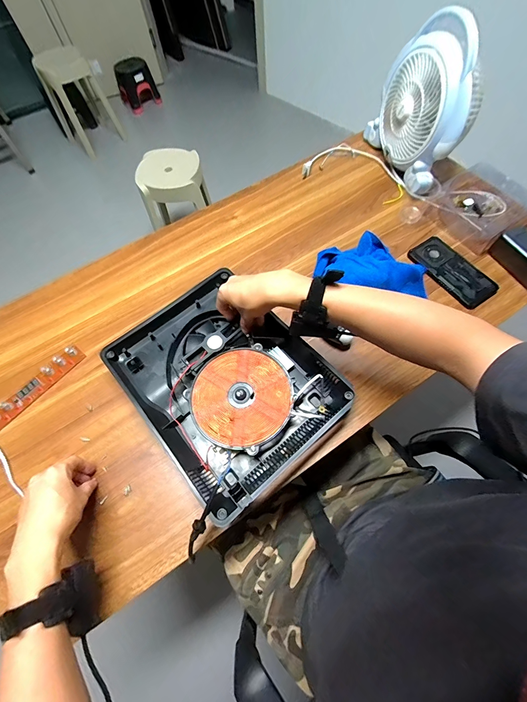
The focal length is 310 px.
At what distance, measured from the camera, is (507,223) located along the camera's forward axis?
695 mm

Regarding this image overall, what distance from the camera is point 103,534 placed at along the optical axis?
44.8 centimetres

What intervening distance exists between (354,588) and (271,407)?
235 millimetres

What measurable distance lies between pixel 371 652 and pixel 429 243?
26.00 inches

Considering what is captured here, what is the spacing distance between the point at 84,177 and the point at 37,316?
1903 mm

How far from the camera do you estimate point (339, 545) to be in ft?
1.75

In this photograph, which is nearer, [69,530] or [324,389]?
[69,530]

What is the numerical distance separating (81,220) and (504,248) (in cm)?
237.0

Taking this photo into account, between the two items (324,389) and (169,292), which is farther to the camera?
(169,292)

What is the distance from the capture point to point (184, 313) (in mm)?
565

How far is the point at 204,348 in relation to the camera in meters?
0.52

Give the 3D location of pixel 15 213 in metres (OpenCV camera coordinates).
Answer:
(-1.688, -0.937, 2.102)

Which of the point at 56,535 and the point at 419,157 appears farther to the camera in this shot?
the point at 419,157

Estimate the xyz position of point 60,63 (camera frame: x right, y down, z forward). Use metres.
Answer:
(-1.190, -1.688, 1.809)

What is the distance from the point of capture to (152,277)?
0.66 meters

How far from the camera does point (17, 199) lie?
2.06 meters

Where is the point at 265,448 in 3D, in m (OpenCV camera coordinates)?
(0.003, 0.152, 0.479)

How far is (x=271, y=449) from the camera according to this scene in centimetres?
47.8

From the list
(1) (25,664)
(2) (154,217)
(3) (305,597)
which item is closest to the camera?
(1) (25,664)

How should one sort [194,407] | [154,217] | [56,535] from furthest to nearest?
[154,217] → [194,407] → [56,535]

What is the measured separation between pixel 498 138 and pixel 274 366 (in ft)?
2.07

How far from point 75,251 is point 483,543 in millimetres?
2624

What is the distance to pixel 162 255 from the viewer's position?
679mm
